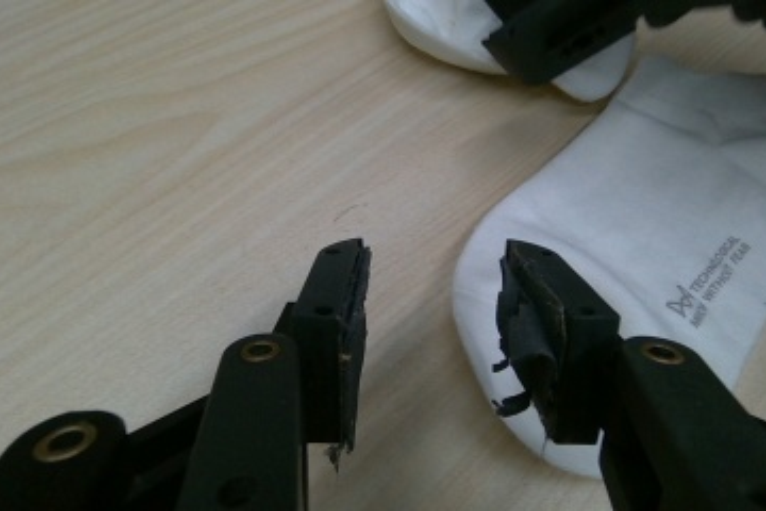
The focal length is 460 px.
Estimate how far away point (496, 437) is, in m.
0.117
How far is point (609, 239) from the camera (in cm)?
15.0
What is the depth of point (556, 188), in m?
0.153
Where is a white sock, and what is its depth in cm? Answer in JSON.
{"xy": [667, 245], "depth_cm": 15.1}
